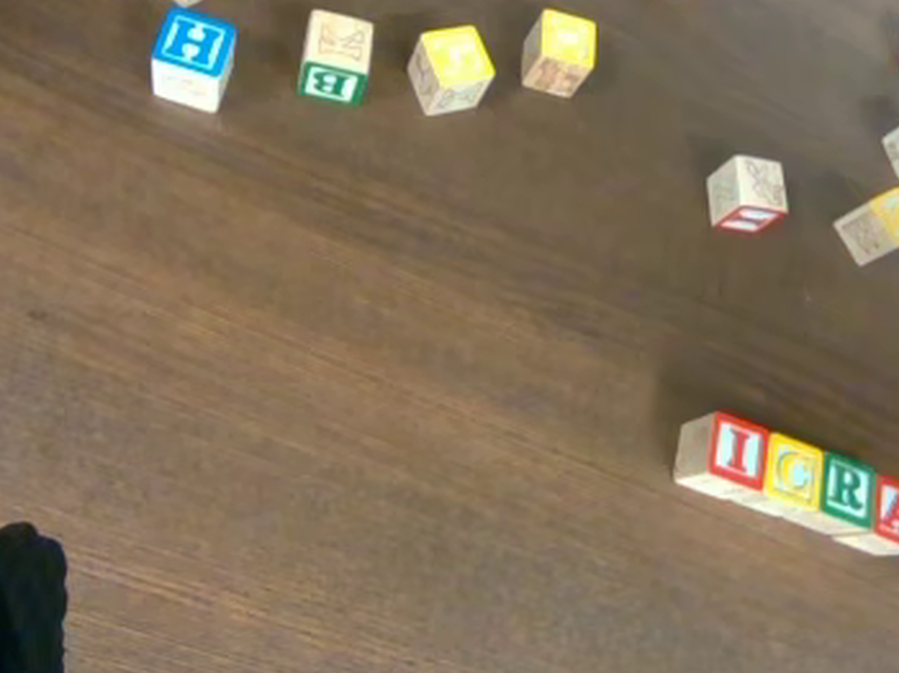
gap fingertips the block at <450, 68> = 34.2 cm.
